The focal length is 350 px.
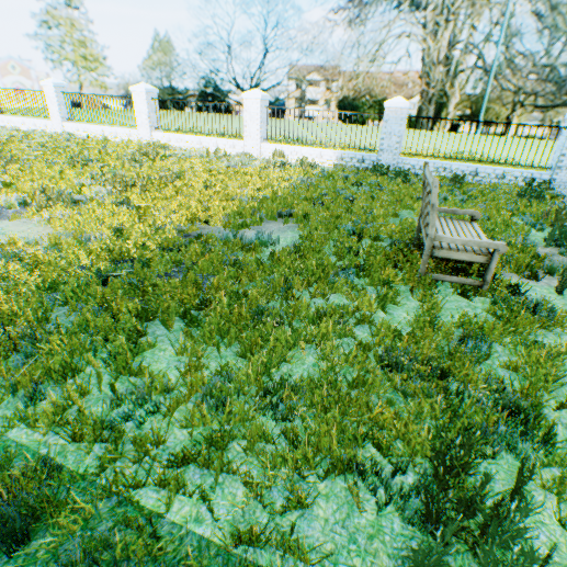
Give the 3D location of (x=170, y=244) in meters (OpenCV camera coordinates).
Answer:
(-1.69, -0.59, 5.34)

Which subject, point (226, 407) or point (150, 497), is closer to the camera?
point (150, 497)

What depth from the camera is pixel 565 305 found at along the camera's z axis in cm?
446

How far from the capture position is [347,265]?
512 centimetres

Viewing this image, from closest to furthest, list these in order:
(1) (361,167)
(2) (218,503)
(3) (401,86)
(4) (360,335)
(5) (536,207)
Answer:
1. (2) (218,503)
2. (4) (360,335)
3. (5) (536,207)
4. (1) (361,167)
5. (3) (401,86)

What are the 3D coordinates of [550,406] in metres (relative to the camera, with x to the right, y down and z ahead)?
(2.23, 1.03, 2.85)

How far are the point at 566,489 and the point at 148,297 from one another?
4.10m

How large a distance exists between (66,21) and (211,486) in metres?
65.2

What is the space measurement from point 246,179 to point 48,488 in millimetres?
9065

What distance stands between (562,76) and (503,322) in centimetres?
6745

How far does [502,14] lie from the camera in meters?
49.9

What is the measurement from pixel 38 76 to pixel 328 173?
2262 inches

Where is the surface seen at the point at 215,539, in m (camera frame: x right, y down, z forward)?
(-0.37, 1.39, 1.89)

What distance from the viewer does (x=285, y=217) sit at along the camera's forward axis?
689cm

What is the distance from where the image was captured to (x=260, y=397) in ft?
8.64

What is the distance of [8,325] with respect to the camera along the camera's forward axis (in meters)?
3.50

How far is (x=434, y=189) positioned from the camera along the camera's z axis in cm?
420

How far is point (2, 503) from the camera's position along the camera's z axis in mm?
1860

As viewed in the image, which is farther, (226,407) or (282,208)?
(282,208)

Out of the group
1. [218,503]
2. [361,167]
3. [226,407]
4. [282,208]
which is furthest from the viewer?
[361,167]

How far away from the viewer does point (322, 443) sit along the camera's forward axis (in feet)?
7.61

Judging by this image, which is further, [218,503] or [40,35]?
[40,35]

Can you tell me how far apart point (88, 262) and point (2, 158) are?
7.72 metres
